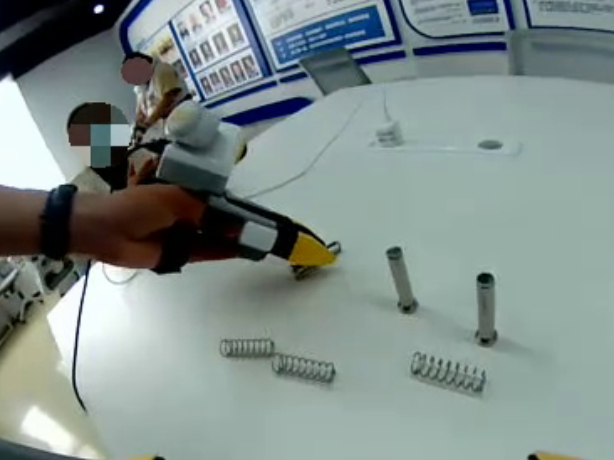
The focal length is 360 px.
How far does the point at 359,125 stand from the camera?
0.754 metres

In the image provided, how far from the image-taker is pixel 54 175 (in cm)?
347.7

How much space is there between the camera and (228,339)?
0.301 meters

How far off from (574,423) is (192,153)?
0.336 metres

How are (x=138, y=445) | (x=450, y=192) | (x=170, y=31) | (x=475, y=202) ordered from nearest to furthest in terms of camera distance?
(x=138, y=445) < (x=475, y=202) < (x=450, y=192) < (x=170, y=31)

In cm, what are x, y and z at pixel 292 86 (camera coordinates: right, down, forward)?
(-14.4, -122.5, 283.2)

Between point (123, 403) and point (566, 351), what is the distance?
1.306ft

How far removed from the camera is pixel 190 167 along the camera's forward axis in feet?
0.914

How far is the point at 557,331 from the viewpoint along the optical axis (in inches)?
7.68

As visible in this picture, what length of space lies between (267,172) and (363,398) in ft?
1.768

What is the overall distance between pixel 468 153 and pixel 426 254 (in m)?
0.239

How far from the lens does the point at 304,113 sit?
3.514 feet

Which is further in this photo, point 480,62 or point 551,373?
point 480,62

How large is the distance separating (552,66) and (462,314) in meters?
0.943

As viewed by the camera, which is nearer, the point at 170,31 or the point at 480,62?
the point at 480,62

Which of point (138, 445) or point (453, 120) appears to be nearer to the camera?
point (138, 445)

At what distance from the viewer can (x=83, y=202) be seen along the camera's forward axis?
0.859 feet

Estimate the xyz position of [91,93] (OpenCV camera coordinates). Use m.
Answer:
(-2.831, -1.914, 3.773)

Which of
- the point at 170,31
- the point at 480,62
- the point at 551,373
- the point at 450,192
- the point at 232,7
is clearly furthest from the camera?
the point at 170,31

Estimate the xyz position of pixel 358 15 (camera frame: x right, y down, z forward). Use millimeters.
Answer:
(295, -1495, 2097)

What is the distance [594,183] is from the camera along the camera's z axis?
315 millimetres

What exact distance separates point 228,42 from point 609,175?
10.804 feet

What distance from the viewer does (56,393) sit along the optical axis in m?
1.660
